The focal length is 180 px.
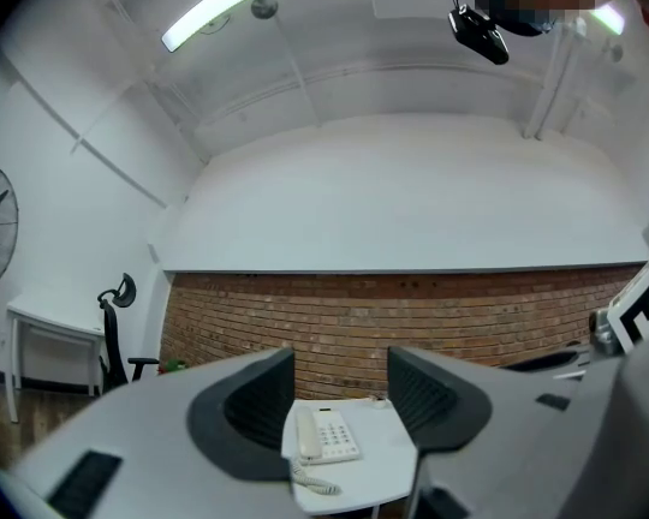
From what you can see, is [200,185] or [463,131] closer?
[463,131]

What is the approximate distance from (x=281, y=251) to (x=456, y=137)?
168.9cm

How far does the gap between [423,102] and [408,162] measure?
0.884 metres

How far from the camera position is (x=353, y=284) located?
3.635 ft

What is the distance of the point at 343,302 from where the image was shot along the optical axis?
1086 millimetres

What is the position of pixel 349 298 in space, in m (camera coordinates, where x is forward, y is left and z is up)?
(1.084, -0.149, -0.240)

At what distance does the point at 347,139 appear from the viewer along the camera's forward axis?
1453 millimetres

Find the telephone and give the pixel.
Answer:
[327,436]

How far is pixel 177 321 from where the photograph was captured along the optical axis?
1.485m

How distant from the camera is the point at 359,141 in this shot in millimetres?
1402

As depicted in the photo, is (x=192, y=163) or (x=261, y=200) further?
(x=192, y=163)

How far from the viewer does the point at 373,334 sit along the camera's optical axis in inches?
37.78

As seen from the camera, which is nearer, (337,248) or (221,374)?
(221,374)

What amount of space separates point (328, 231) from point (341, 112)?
141.4 centimetres

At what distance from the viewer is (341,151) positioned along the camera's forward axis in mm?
1405

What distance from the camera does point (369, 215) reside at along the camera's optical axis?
3.571 ft

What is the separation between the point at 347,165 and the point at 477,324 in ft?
4.634

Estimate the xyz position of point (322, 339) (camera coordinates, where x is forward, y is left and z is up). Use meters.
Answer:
(1.036, 0.016, -0.480)
